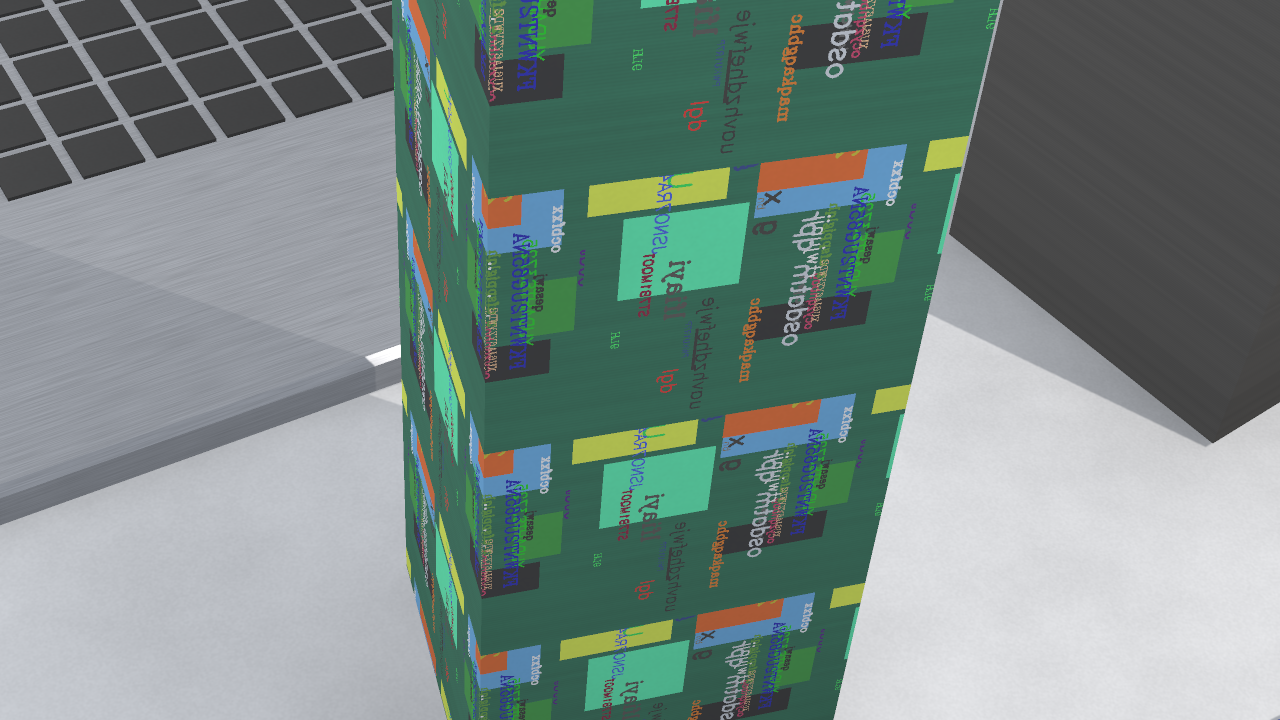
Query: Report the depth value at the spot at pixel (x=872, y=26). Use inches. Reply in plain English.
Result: Roughly 10.2 inches.
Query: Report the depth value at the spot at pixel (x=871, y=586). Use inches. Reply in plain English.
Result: Roughly 16.6 inches.
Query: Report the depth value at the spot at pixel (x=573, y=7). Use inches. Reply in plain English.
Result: Roughly 9.6 inches.
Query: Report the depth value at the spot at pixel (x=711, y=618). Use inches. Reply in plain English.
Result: Roughly 13.5 inches.
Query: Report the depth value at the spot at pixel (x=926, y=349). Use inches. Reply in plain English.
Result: Roughly 18.8 inches.
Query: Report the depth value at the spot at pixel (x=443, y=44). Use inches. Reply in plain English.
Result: Roughly 10.9 inches.
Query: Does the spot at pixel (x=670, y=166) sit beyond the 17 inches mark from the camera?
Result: Nope
